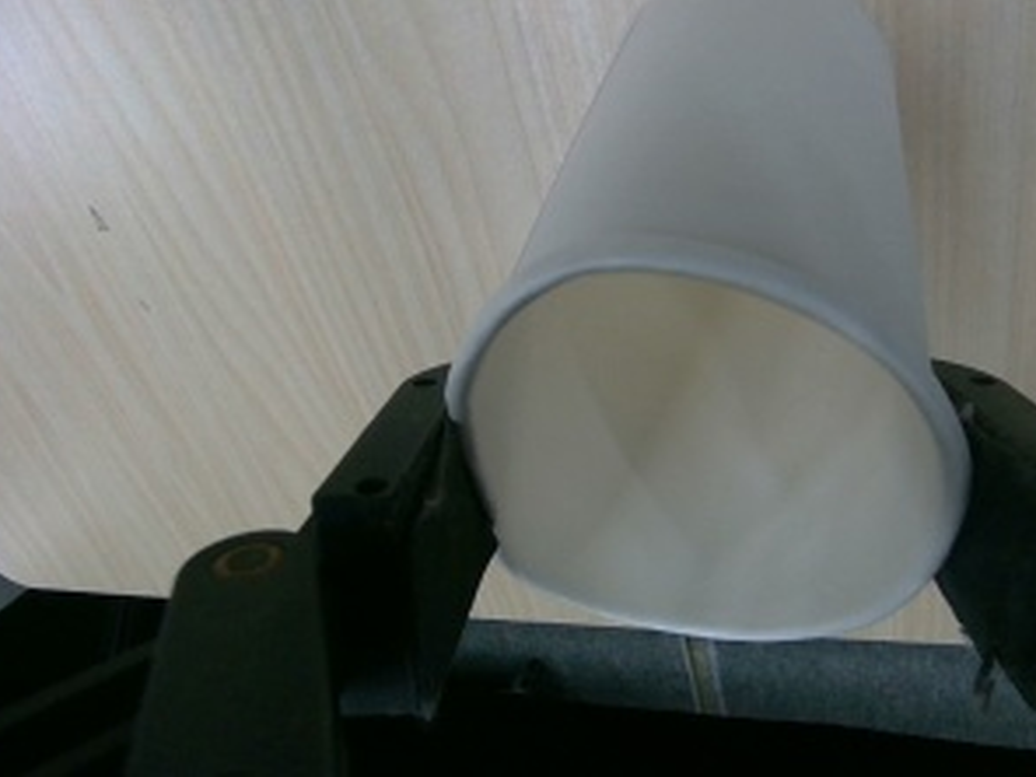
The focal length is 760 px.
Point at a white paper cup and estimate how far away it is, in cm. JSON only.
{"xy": [698, 400], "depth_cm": 12.4}
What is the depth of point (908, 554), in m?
0.086
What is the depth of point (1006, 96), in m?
0.176
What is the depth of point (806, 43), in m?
0.098
